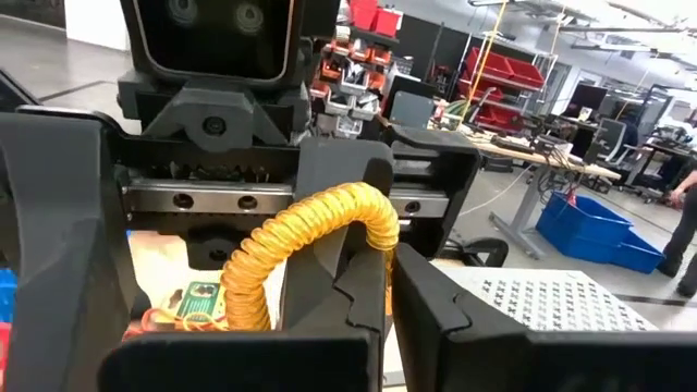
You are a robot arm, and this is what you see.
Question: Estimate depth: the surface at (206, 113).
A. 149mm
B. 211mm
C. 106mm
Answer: C

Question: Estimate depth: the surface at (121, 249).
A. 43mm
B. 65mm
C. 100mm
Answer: C

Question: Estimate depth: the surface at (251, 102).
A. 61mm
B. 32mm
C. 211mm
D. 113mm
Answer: D

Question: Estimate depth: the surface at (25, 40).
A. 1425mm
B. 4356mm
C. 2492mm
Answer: B

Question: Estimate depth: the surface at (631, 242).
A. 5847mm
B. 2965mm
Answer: B

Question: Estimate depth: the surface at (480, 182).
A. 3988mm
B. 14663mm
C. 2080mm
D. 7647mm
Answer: A

